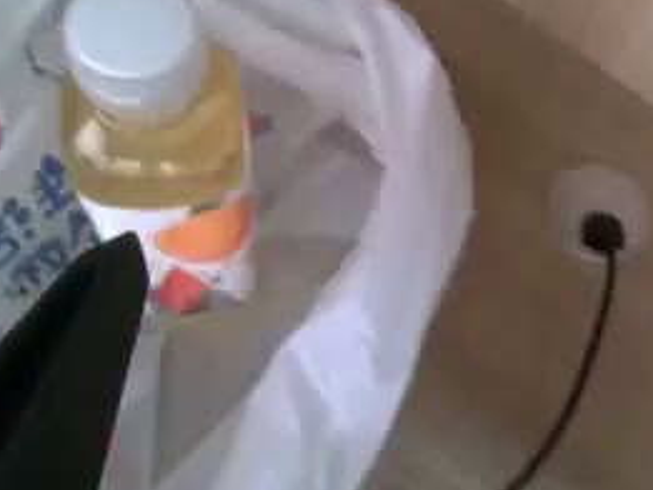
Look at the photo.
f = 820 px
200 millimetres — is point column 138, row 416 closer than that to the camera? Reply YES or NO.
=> NO.
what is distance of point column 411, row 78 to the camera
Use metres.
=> 0.344 metres.
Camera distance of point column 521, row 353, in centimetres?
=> 39.1 centimetres.
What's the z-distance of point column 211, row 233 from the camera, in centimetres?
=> 30.6 centimetres.
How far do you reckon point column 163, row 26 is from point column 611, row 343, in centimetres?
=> 26.6 centimetres.
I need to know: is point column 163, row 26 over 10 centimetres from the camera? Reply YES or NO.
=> YES.
